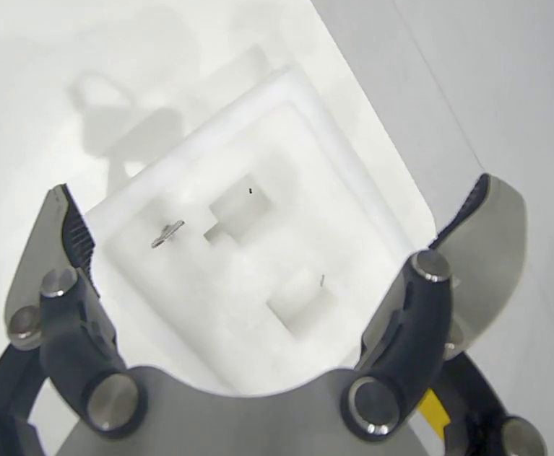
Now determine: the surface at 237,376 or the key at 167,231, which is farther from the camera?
The surface at 237,376.
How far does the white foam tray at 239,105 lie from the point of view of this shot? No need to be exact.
23cm.
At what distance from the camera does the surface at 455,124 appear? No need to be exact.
117cm.
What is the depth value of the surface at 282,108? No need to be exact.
24cm.
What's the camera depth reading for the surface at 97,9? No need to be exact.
21cm.
